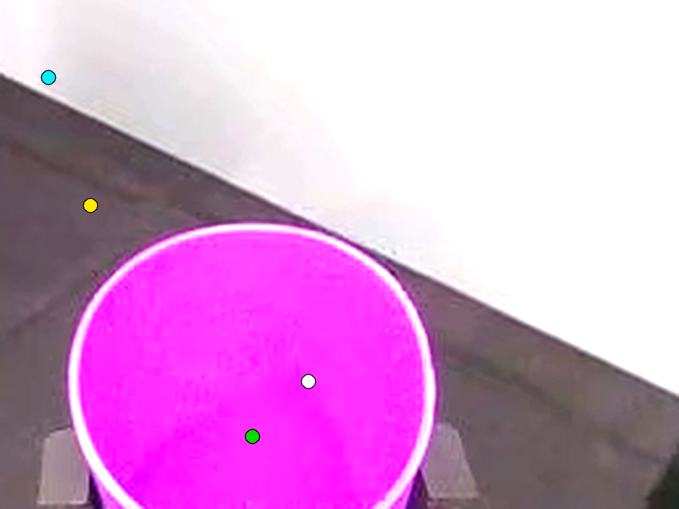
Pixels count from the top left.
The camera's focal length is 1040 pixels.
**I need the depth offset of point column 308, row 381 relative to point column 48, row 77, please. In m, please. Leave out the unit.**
-0.796

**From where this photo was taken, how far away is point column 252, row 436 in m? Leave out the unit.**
0.205

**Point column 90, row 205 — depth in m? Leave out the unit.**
0.501

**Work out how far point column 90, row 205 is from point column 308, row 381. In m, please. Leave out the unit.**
0.331

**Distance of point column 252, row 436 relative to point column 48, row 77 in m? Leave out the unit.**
0.858

